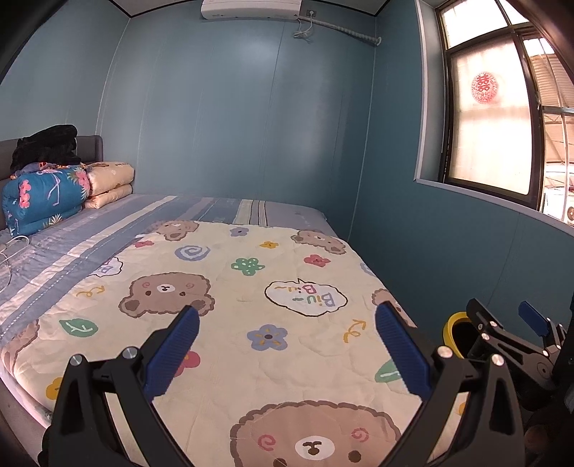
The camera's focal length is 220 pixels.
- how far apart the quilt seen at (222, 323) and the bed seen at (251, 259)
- approximately 0.29 meters
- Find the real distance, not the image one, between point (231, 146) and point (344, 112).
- approximately 1.00 meters
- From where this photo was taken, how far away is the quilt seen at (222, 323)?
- approximately 0.41 meters
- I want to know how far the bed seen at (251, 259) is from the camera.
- approximately 0.67 meters
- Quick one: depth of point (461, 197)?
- approximately 0.68 meters
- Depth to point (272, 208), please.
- approximately 1.57 meters
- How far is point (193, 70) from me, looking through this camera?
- approximately 1.38 meters
